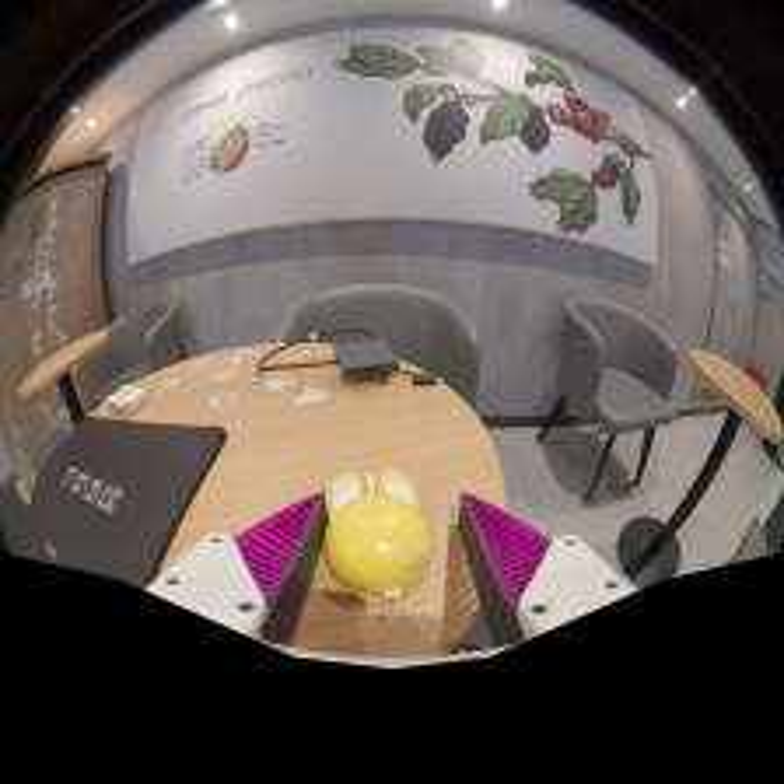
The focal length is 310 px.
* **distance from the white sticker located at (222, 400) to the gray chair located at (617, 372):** 64.8 in
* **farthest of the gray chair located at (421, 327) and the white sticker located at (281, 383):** the gray chair
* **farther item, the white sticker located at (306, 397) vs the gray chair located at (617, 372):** the gray chair
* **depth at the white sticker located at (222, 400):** 13.0 in
